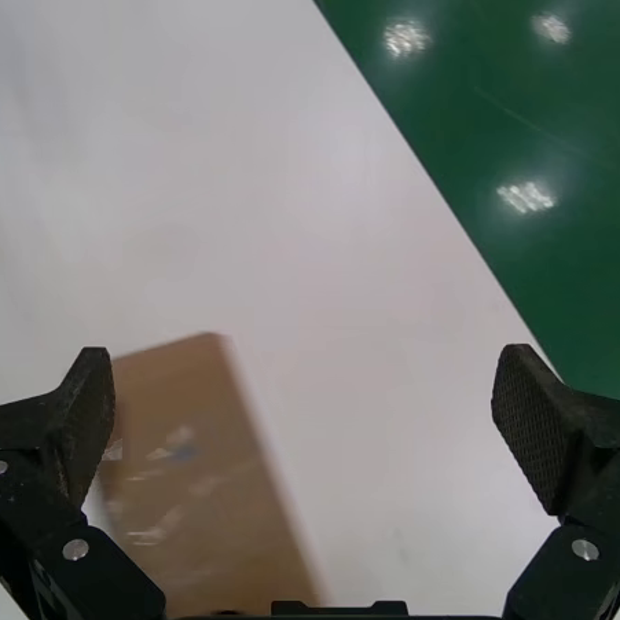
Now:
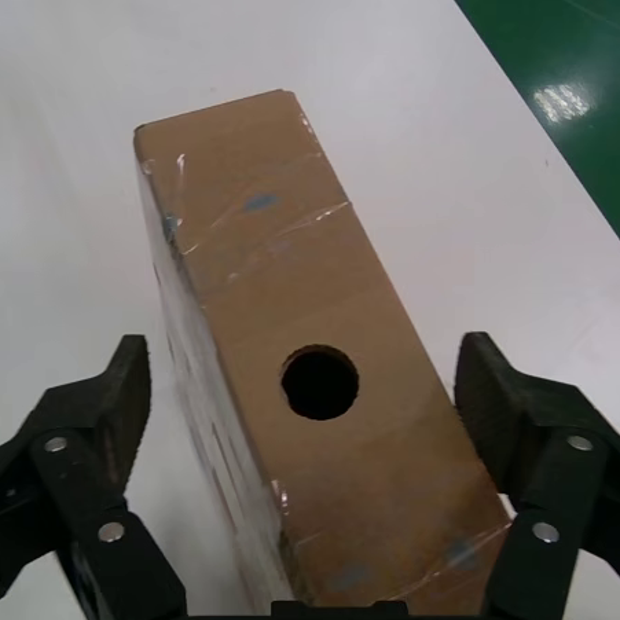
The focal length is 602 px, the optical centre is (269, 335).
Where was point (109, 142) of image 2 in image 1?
[75, 278]
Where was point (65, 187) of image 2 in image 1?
[29, 322]
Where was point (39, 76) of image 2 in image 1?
[13, 210]
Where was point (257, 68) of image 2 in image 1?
[223, 211]
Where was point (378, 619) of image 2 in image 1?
on the gripper
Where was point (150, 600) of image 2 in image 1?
on the gripper
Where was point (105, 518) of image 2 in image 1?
on the gripper
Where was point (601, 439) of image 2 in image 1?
on the gripper
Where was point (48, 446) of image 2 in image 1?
on the gripper
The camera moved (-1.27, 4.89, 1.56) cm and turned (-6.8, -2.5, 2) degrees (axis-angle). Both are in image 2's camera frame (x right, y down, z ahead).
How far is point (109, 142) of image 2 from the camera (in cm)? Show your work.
Match in image 1: (75, 278)
Lens distortion: small
Without the rotation = (75, 278) rotated by (6.8, 2.5, -2) degrees = (97, 212)
Shift in y = 212 − 142 = 70 px
Pixels from centre = 212 − 335 = -123 px
Depth = (focal length × move down − pixels from centre × move ahead) ÷ shift = (602 × 4.89 − (-123) × 1.56) ÷ 70 = (2943.78 − (-191.88)) ÷ 70 = 3135.66 ÷ 70 = 44.8 cm
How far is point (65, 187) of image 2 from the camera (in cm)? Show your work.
Match in image 1: (29, 322)
Lens distortion: small
Without the rotation = (29, 322) rotated by (6.8, 2.5, -2) degrees = (55, 259)
Shift in y = 259 − 187 = 72 px
Pixels from centre = 259 − 335 = -76 px
Depth = (focal length × move down − pixels from centre × move ahead) ÷ shift = (602 × 4.89 − (-76) × 1.56) ÷ 72 = (2943.78 − (-118.56)) ÷ 72 = 3062.34 ÷ 72 = 42.5 cm
